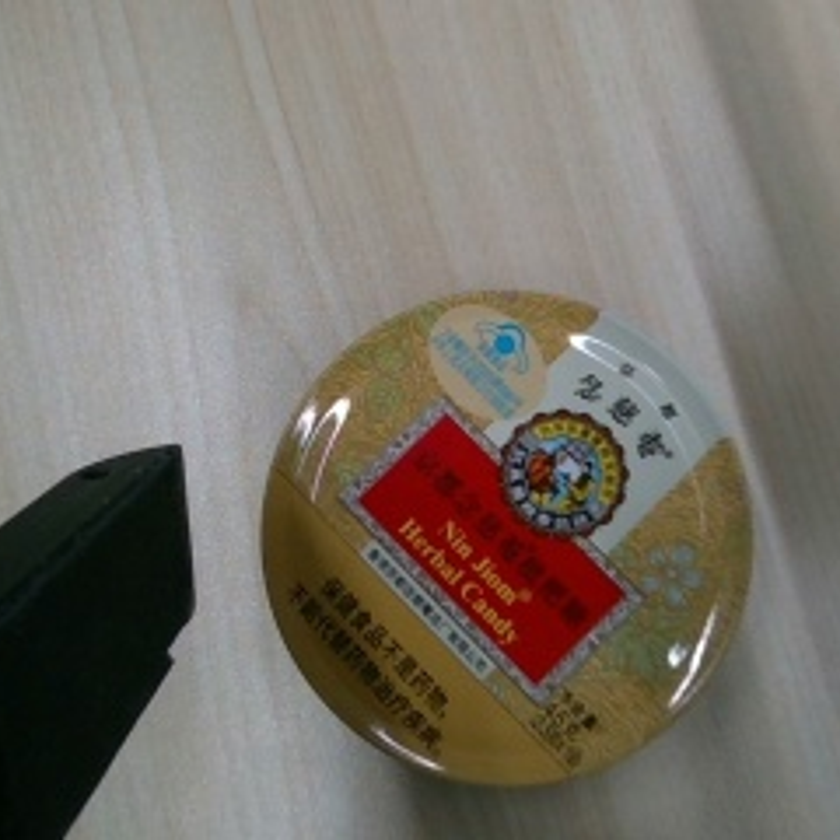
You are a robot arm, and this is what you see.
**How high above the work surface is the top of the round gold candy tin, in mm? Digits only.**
23

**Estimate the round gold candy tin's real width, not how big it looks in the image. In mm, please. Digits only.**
68

